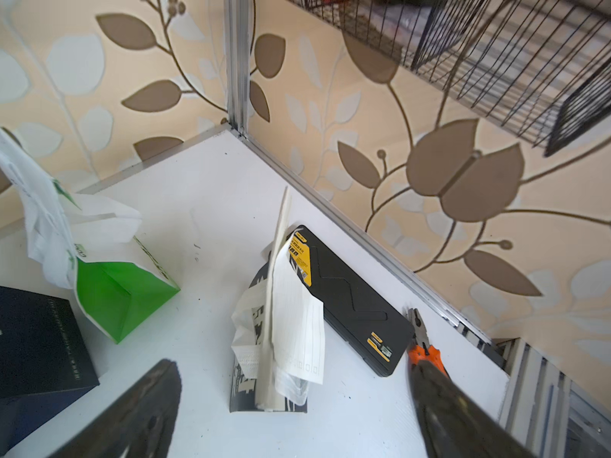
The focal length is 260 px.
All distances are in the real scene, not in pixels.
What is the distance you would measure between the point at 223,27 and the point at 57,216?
46.6 centimetres

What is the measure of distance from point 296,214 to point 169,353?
0.963 ft

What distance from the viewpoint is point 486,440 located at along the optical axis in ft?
0.207

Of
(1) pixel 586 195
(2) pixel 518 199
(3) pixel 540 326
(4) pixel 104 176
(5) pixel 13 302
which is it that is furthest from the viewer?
(4) pixel 104 176

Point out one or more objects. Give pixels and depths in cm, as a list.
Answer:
- flat case (350, 302): 40.2 cm

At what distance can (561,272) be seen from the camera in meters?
0.372

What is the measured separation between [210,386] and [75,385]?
14.2 centimetres

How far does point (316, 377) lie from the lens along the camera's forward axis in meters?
0.201

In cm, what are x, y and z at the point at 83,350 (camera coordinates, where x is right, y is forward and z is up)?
(-26.7, 29.7, -13.7)

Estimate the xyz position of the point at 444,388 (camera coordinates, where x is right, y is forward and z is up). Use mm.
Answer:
(42, 79, -45)

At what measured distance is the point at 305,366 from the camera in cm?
19.4

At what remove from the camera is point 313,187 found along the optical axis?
607 millimetres

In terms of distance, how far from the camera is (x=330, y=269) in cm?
42.4

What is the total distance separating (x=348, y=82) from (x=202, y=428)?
1.655ft

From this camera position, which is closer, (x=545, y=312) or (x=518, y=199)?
(x=518, y=199)

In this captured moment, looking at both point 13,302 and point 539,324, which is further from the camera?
point 539,324

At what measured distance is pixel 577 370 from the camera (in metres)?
0.430

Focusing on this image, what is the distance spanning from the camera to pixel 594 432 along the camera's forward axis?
0.404 meters
